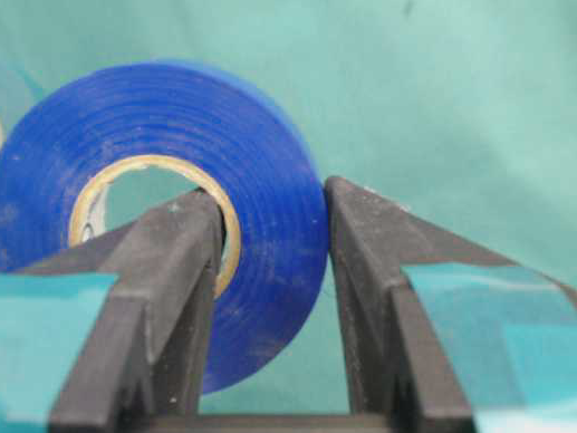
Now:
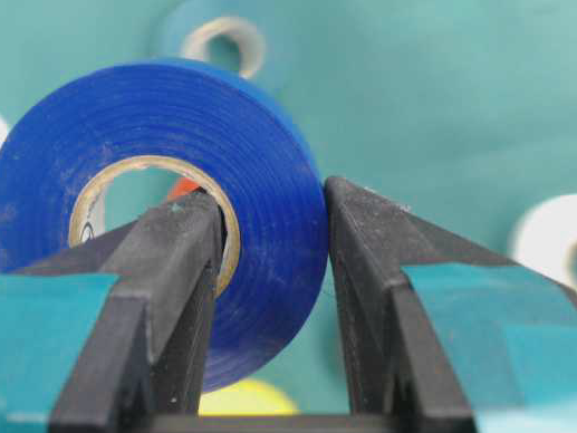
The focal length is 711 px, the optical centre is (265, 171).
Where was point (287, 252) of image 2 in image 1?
moved
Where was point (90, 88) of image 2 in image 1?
moved
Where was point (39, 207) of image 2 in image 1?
moved
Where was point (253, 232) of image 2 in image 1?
moved
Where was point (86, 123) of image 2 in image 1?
moved
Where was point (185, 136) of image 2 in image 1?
moved
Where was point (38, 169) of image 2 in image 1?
moved
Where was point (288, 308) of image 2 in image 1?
moved
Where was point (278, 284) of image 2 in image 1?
moved
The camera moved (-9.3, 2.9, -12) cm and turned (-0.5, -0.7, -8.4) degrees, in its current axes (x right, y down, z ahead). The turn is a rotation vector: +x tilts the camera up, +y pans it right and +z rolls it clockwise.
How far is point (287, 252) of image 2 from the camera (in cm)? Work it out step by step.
In image 1: it moved, so can't triangulate
Depth by eye ≈ 14.6 cm
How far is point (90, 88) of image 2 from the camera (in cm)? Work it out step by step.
In image 1: it moved, so can't triangulate
Depth by eye ≈ 13.8 cm
